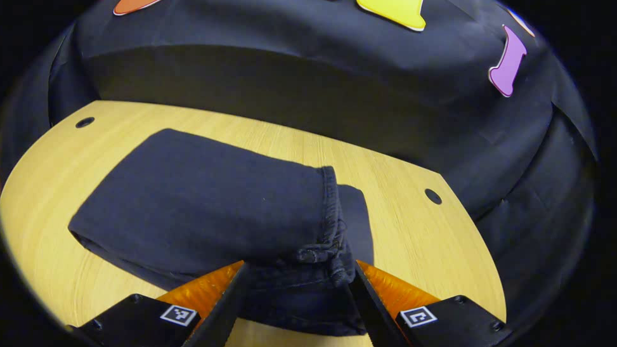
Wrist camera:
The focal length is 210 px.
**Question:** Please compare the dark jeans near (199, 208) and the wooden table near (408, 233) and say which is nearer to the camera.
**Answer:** Going with the dark jeans.

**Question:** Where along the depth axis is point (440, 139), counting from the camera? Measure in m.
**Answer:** Depth: 0.442 m.

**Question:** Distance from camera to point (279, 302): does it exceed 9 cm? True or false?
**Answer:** true

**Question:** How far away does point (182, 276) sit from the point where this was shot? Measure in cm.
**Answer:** I'd estimate 12.9 cm.

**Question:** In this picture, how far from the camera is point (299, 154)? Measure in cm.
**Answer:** That's 37.6 cm.

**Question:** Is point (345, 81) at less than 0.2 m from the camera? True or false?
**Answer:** false

